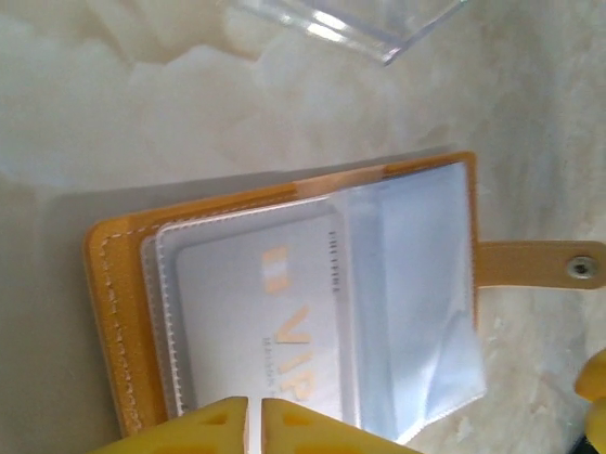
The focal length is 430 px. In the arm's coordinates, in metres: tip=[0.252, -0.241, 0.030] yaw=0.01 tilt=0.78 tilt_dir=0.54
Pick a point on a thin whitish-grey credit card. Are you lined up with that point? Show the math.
Thin whitish-grey credit card: at (259, 314)
Spot straight below the gripper: (225, 403)
Gap right in the image: about 0.009 m
Gap up in the image: about 0.021 m
Image right, in the arm's axes = (cos(yaw), sin(yaw)) = (cos(0.01), sin(0.01)) = (1.000, 0.010)
Image up, in the arm's axes = (-sin(yaw), cos(yaw)) = (-0.010, 1.000)
Move = gap right * image right + gap up * image up = 0.009 * (1.000, 0.010) + 0.021 * (-0.010, 1.000) = (0.009, 0.021) m
Target = tip + move = (0.252, -0.241) + (0.009, 0.021) = (0.261, -0.220) m
Length of the move = sqrt(0.009^2 + 0.021^2) = 0.023 m
Lined up (within 0.02 m)? 0.023 >= 0.02, so no
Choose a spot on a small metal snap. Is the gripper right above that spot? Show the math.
Small metal snap: at (581, 267)
Spot straight below the gripper: (225, 403)
Gap right in the image: about 0.146 m
Gap up in the image: about 0.027 m
Image right, in the arm's axes = (cos(yaw), sin(yaw)) = (cos(0.01), sin(0.01)) = (1.000, 0.010)
Image up, in the arm's axes = (-sin(yaw), cos(yaw)) = (-0.010, 1.000)
Move = gap right * image right + gap up * image up = 0.146 * (1.000, 0.010) + 0.027 * (-0.010, 1.000) = (0.146, 0.028) m
Target = tip + move = (0.252, -0.241) + (0.146, 0.028) = (0.398, -0.213) m
Length of the move = sqrt(0.146^2 + 0.028^2) = 0.149 m
Lined up (within 0.02 m)? 0.149 >= 0.02, so no
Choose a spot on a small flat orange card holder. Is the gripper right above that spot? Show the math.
Small flat orange card holder: at (118, 325)
Spot straight below the gripper: (225, 403)
Gap right in the image: about -0.024 m
Gap up in the image: about 0.022 m
Image right, in the arm's axes = (cos(yaw), sin(yaw)) = (cos(0.01), sin(0.01)) = (1.000, 0.010)
Image up, in the arm's axes = (-sin(yaw), cos(yaw)) = (-0.010, 1.000)
Move = gap right * image right + gap up * image up = -0.024 * (1.000, 0.010) + 0.022 * (-0.010, 1.000) = (-0.024, 0.022) m
Target = tip + move = (0.252, -0.241) + (-0.024, 0.022) = (0.228, -0.219) m
Length of the move = sqrt((-0.024)^2 + 0.022^2) = 0.033 m
Lined up (within 0.02 m)? 0.033 >= 0.02, so no
